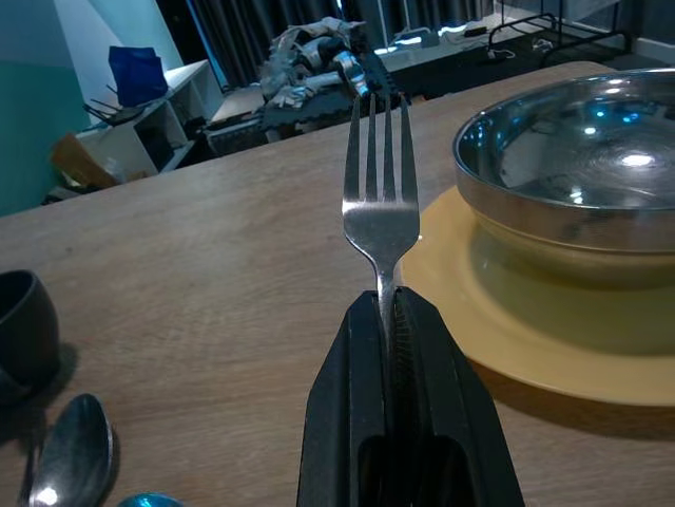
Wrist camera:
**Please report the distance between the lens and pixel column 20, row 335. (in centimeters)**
Maybe 25.8 centimeters.

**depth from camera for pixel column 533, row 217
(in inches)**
It's roughly 6.9 inches from the lens.

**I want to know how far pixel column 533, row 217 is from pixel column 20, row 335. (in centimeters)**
Approximately 29.0 centimeters.

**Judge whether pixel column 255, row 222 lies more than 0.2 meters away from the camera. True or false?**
true

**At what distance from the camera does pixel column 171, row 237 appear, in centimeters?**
About 41.6 centimeters.

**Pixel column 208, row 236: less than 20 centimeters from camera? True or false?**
false

